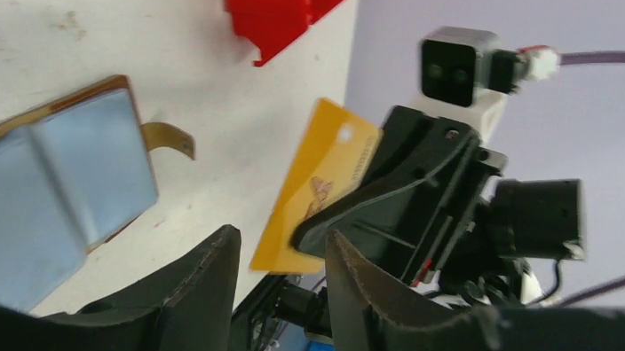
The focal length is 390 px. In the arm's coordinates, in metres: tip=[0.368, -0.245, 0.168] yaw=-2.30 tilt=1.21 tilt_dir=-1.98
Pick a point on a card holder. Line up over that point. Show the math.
Card holder: pixel (35, 189)
Going straight down, the gripper lands at: (19, 163)
Offset right in the picture ~ 0.002 m
Offset up in the picture ~ -0.017 m
Picture right, in the arm's axes = (cos(yaw), sin(yaw)) = (cos(-2.30), sin(-2.30)) = (-0.666, -0.746)
Picture up, in the arm's axes = (-sin(yaw), cos(yaw)) = (0.746, -0.666)
Move = offset right * picture right + offset up * picture up = 0.002 * (-0.666, -0.746) + (-0.017) * (0.746, -0.666) = (-0.014, 0.010) m
Target = tip + move = (0.368, -0.245) + (-0.014, 0.010) = (0.354, -0.235) m
Distance to move = sqrt((-0.014)**2 + 0.010**2) = 0.017 m
Lined up before the move (within 0.02 m)? 0.017 < 0.02, so yes
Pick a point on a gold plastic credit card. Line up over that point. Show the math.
Gold plastic credit card: pixel (341, 138)
Going straight down, the gripper lands at: (19, 163)
Offset right in the picture ~ 0.059 m
Offset up in the picture ~ 0.017 m
Picture right, in the arm's axes = (cos(yaw), sin(yaw)) = (cos(-2.30), sin(-2.30)) = (-0.666, -0.746)
Picture up, in the arm's axes = (-sin(yaw), cos(yaw)) = (0.746, -0.666)
Move = offset right * picture right + offset up * picture up = 0.059 * (-0.666, -0.746) + 0.017 * (0.746, -0.666) = (-0.027, -0.055) m
Target = tip + move = (0.368, -0.245) + (-0.027, -0.055) = (0.341, -0.300) m
Distance to move = sqrt((-0.027)**2 + (-0.055)**2) = 0.061 m
Lined up before the move (within 0.02 m)? 0.061 >= 0.02, so no
